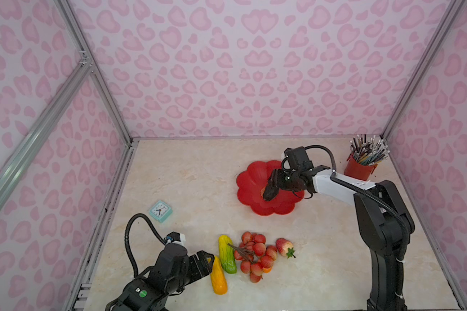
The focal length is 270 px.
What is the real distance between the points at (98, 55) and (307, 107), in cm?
82.4
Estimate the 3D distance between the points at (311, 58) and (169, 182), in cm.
72.3
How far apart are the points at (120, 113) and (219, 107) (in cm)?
42.6
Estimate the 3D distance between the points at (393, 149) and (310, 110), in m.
0.437
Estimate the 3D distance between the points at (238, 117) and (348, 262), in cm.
70.9
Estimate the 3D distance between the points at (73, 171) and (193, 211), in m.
0.423
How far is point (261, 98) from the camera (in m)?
1.114
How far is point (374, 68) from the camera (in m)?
1.015
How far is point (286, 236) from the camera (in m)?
0.928
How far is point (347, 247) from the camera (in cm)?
90.5
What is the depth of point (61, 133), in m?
0.849
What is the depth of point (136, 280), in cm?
60.3
